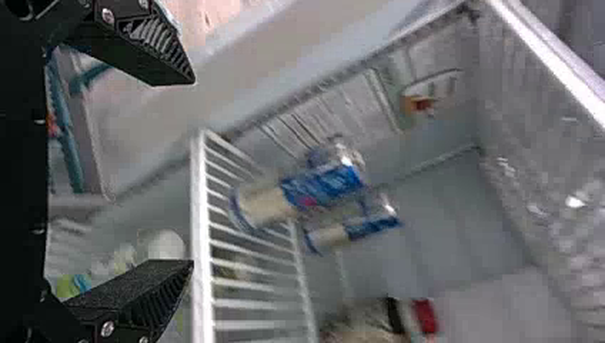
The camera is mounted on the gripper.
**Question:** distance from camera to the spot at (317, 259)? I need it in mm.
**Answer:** About 513 mm from the camera.

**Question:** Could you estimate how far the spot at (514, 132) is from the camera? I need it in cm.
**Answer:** Close to 31.4 cm.

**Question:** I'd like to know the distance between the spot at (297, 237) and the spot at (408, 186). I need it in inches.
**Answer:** 9.7 in

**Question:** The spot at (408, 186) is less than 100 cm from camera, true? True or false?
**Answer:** True

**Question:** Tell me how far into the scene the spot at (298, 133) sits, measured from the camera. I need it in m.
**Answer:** Depth: 0.385 m.

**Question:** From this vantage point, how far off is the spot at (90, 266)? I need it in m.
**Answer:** Looks like 0.374 m.

